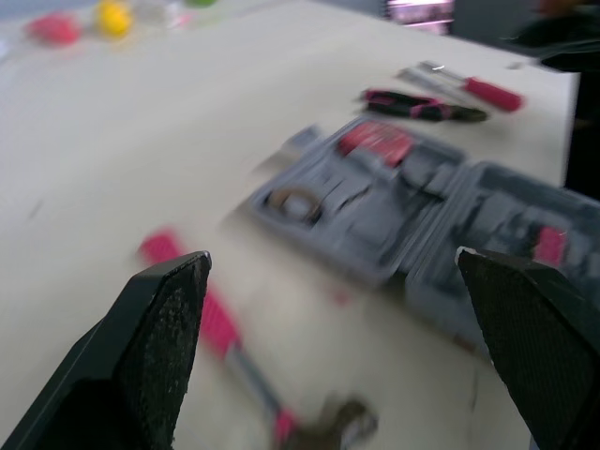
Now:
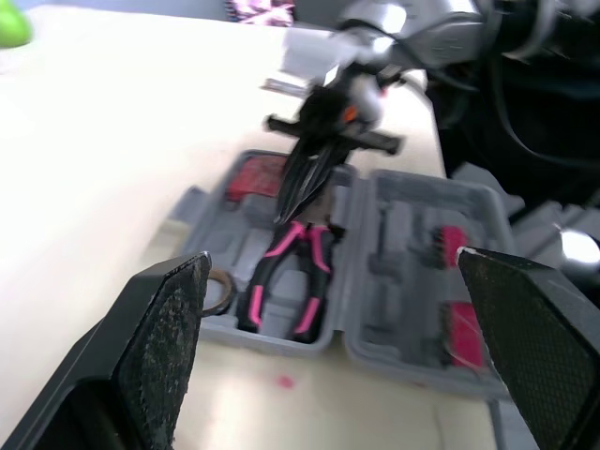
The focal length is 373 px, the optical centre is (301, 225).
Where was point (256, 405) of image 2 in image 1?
[309, 304]
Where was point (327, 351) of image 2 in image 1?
[387, 286]
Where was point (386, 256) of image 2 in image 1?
[472, 233]
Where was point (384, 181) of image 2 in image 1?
[492, 173]
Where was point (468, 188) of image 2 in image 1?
[583, 203]
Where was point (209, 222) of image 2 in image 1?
[315, 159]
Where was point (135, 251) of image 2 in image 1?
[247, 166]
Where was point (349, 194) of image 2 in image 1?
[451, 173]
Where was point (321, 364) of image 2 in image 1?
[377, 295]
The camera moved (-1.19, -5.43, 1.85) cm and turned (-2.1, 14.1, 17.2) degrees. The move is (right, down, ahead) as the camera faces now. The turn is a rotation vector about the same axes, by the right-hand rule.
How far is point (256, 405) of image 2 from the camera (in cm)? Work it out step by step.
In image 1: (309, 304)
Lens distortion: small
Corrected for the turn = (309, 304) rotated by (2.1, -14.1, -17.2) degrees = (239, 299)
Parallax in y = 299 − 405 = -106 px
Pixels from centre = 299 − 225 = 74 px
Depth = (focal length × move down − pixels from centre × move ahead) ÷ parallax = (373 × (-5.43) − 74 × 1.85) ÷ (-106) = (-2025.39 − 136.9) ÷ (-106) = -2162.29 ÷ (-106) = 20.4 cm
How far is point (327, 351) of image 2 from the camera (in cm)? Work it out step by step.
In image 1: (387, 286)
Lens distortion: small
Corrected for the turn = (387, 286) rotated by (2.1, -14.1, -17.2) degrees = (306, 257)
Parallax in y = 257 − 351 = -94 px
Pixels from centre = 257 − 225 = 32 px
Depth = (focal length × move down − pixels from centre × move ahead) ÷ parallax = (373 × (-5.43) − 32 × 1.85) ÷ (-94) = (-2025.39 − 59.2) ÷ (-94) = -2084.59 ÷ (-94) = 22.2 cm
